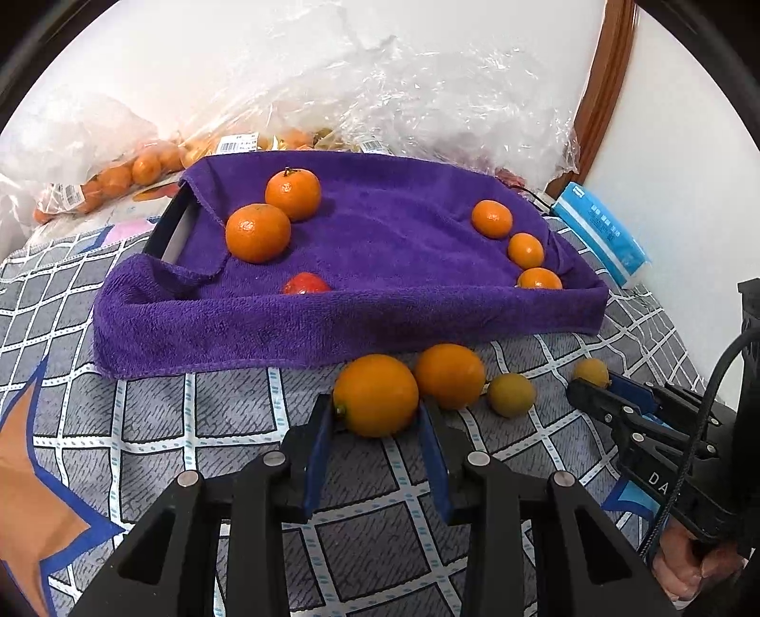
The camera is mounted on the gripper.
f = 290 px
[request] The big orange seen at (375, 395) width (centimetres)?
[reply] ~3.2 cm
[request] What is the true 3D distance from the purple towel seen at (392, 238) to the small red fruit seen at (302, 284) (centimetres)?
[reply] ~10.0 cm
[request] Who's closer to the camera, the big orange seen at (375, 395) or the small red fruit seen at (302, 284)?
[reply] the big orange
